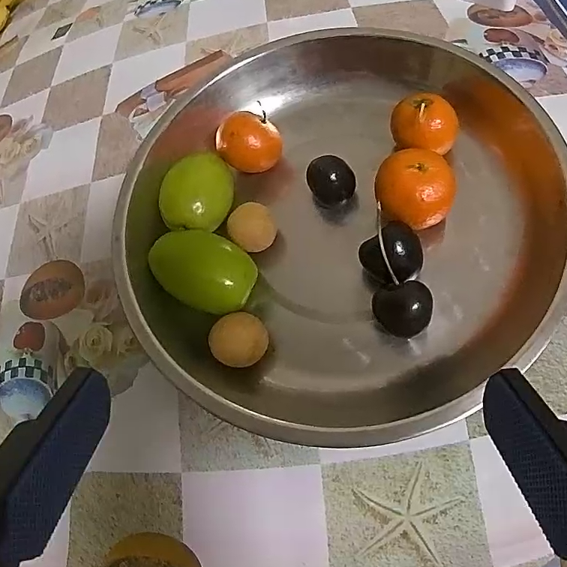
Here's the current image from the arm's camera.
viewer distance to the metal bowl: 20 centimetres
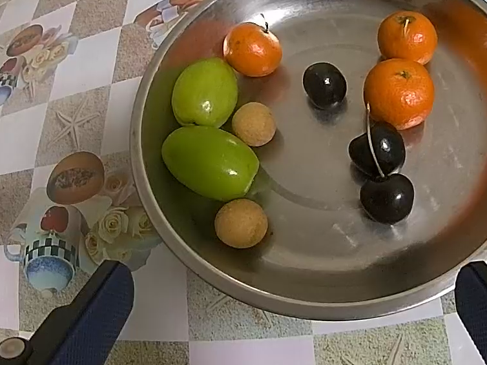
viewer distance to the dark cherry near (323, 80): 22 centimetres
